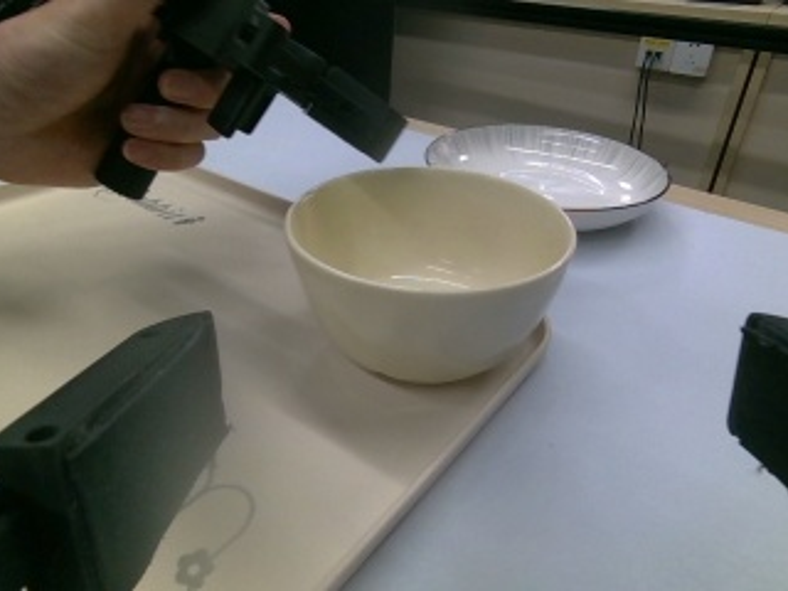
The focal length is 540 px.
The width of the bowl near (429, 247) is 10.1 cm.
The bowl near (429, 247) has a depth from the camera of 29.3 cm.
